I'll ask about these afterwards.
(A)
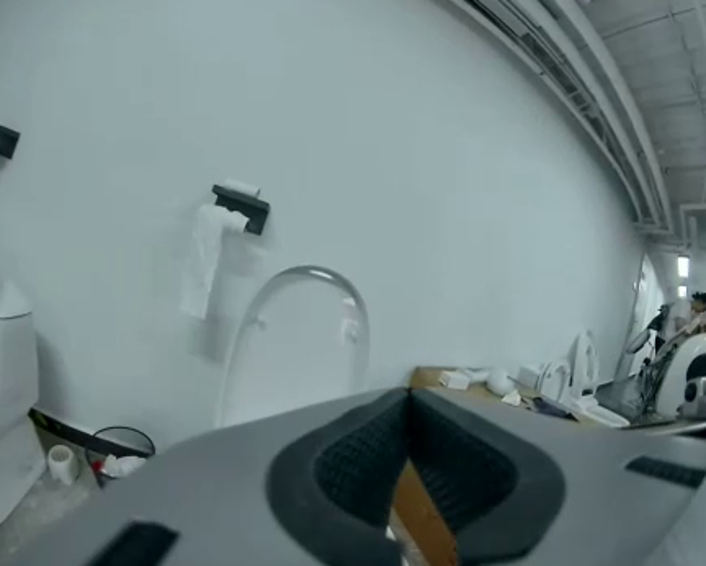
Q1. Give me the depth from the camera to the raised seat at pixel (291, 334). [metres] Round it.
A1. Somewhere near 0.65 metres.

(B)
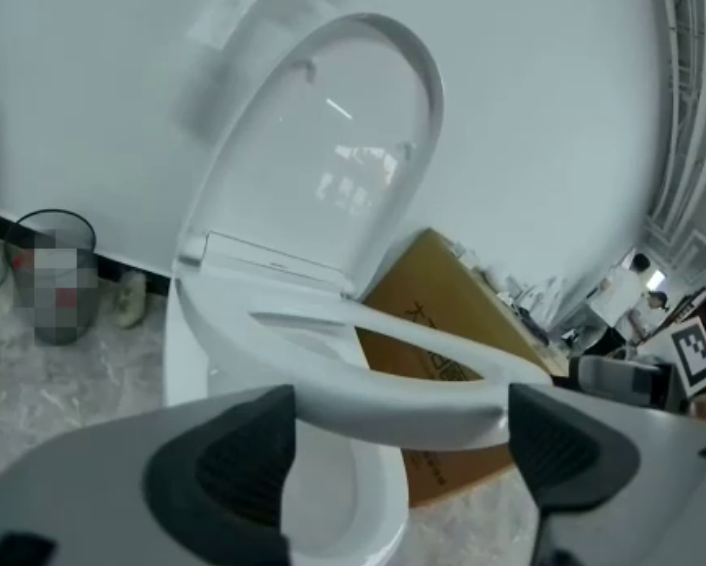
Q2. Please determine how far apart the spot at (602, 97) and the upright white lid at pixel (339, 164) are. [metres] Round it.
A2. Best guess: 1.34 metres.

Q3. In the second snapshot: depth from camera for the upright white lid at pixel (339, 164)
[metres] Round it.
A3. 0.45 metres or so.

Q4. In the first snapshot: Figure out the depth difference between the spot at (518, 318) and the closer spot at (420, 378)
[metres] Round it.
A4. My estimate is 0.23 metres.

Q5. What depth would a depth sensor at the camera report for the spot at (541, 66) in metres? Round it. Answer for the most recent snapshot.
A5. The camera is 0.52 metres from the spot at (541, 66).

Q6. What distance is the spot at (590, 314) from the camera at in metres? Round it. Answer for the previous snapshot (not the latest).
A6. 1.51 metres or so.

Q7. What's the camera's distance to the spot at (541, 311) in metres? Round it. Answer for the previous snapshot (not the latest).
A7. Estimated at 1.26 metres.

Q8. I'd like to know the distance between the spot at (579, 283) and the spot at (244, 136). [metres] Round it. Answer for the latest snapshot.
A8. Somewhere around 3.19 metres.

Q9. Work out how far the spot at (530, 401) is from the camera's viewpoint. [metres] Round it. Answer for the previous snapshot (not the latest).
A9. Around 0.81 metres.

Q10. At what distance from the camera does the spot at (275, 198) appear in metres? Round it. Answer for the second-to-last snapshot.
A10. It's roughly 0.80 metres from the lens.

